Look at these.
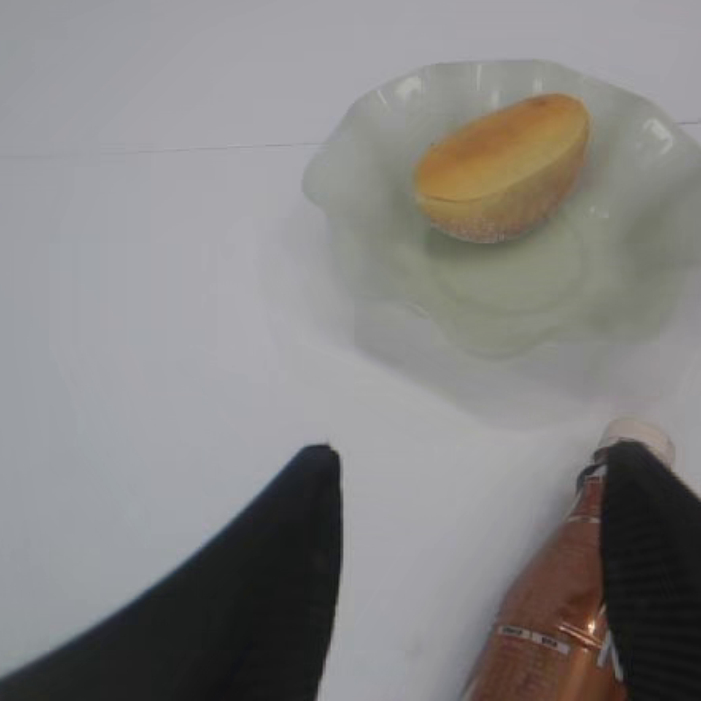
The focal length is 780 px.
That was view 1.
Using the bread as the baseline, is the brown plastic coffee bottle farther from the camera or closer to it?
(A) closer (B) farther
A
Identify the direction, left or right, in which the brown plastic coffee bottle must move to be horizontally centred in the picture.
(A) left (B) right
A
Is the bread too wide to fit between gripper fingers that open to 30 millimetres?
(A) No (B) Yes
B
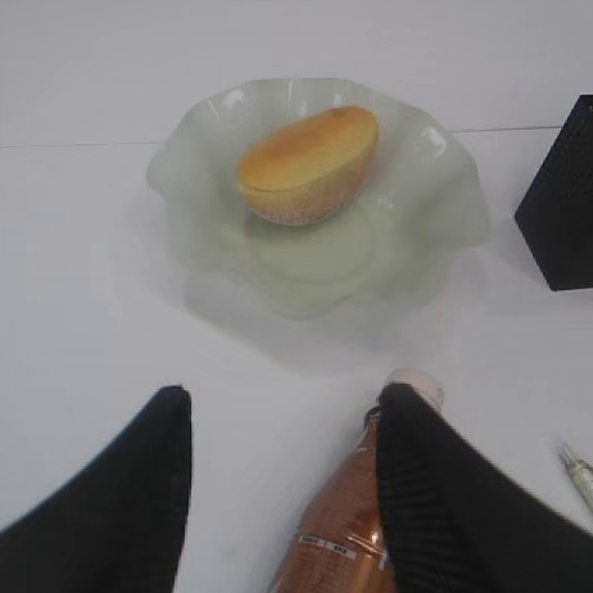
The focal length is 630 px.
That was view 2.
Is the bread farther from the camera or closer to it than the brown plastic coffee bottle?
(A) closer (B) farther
B
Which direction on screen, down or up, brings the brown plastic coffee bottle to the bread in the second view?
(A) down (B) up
B
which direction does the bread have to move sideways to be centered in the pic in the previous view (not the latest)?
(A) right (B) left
B
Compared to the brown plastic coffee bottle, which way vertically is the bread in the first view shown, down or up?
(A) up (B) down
A
